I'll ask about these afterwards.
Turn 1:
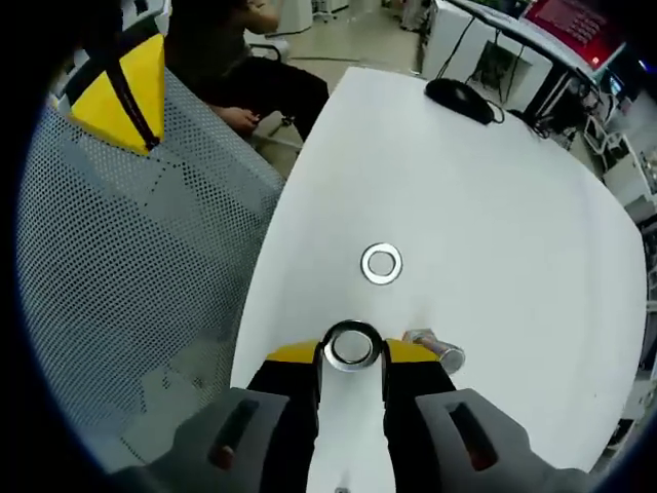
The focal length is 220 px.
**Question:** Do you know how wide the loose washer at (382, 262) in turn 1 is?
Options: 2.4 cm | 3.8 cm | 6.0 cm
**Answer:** 3.8 cm

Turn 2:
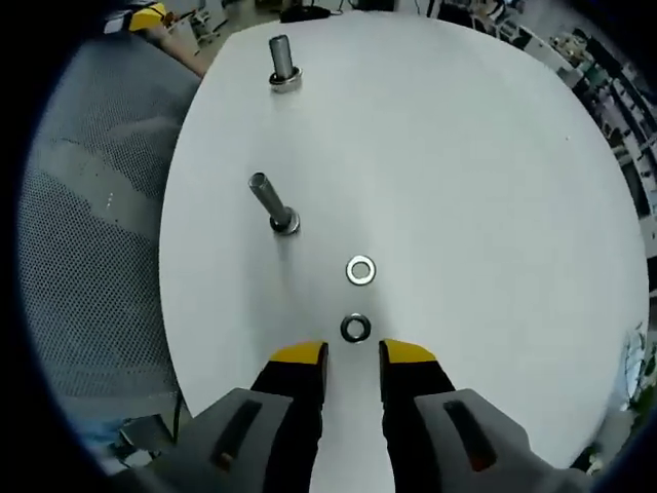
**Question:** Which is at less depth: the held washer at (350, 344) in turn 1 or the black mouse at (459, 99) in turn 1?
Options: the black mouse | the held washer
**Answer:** the held washer

